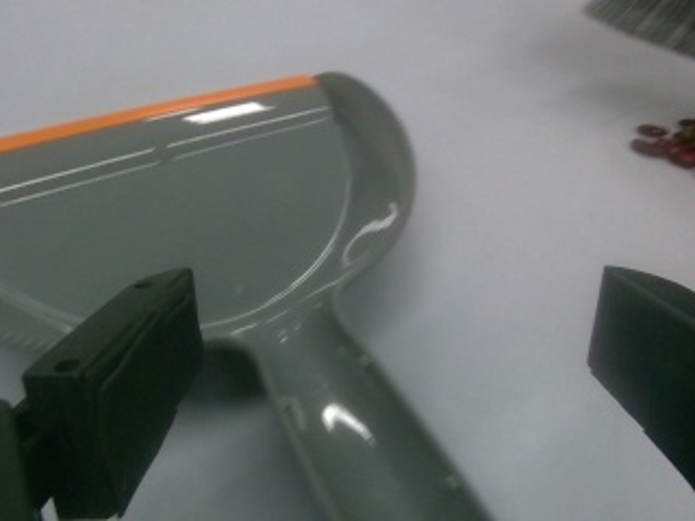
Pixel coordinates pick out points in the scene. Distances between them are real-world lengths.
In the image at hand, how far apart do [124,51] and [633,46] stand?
330mm

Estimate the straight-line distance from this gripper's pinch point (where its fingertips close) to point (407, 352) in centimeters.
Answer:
5.4

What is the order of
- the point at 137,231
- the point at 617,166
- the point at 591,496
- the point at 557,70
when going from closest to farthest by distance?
1. the point at 591,496
2. the point at 137,231
3. the point at 617,166
4. the point at 557,70

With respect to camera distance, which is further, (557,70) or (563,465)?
(557,70)

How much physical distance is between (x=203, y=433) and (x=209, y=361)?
22mm

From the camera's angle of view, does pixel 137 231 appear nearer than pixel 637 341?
No

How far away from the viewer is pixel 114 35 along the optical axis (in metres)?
0.262

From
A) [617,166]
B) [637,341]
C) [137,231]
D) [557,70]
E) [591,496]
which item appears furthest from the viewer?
[557,70]

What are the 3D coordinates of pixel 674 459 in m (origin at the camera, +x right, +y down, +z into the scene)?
(0.051, 0.031, 0.073)

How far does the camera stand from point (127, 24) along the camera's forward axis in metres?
0.270

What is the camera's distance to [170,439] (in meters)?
0.133

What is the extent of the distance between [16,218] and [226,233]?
0.250 feet

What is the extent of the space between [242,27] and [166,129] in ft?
0.364

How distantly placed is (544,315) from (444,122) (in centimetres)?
11.7

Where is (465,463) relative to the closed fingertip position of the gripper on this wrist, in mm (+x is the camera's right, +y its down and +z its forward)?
(24, 54, 27)

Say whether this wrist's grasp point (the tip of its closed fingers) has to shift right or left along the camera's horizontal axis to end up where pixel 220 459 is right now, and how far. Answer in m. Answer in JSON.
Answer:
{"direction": "left", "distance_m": 0.047}

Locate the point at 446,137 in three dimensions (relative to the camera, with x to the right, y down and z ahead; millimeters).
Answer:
(50, -62, 236)

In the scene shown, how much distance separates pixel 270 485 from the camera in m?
0.130

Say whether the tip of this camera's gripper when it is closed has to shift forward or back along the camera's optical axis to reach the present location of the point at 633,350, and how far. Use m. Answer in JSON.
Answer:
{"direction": "back", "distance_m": 0.032}

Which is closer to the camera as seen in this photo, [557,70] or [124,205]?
[124,205]

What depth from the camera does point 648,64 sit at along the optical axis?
31.2 centimetres

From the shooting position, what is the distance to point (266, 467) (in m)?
0.132

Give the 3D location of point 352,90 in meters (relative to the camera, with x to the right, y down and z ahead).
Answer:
(0.003, -0.081, 0.222)

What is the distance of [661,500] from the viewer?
5.49 inches

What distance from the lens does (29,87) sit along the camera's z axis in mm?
225

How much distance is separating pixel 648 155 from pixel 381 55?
158 millimetres

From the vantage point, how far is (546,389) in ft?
0.517
